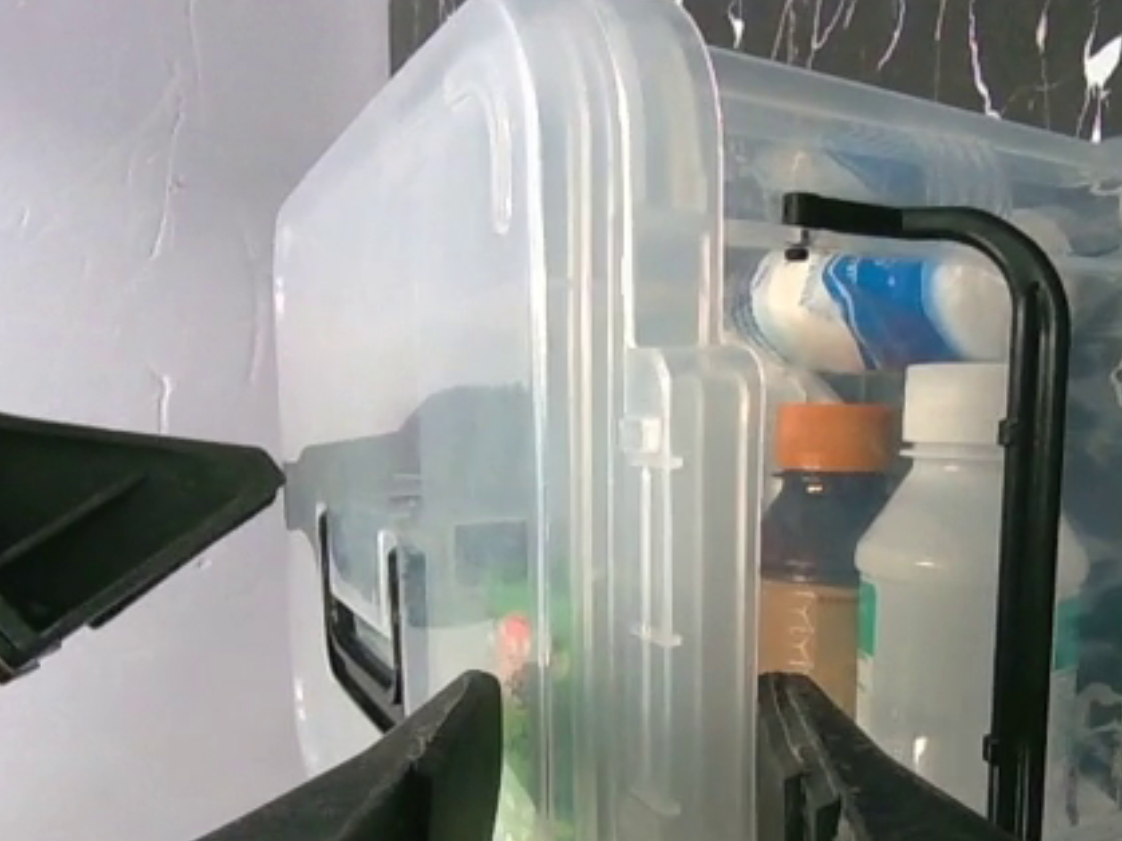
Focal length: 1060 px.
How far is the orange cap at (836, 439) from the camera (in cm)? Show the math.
Actual size: about 1.2 cm
Opposite edges: (836, 403), (836, 470)
Apparent size = 470 - 403 = 67 px
Depth = focal length * actual size / apparent size = 1060 * 1.2 / 67 = 19.0 cm
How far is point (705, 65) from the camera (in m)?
0.13
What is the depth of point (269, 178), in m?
0.67
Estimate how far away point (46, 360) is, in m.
0.63
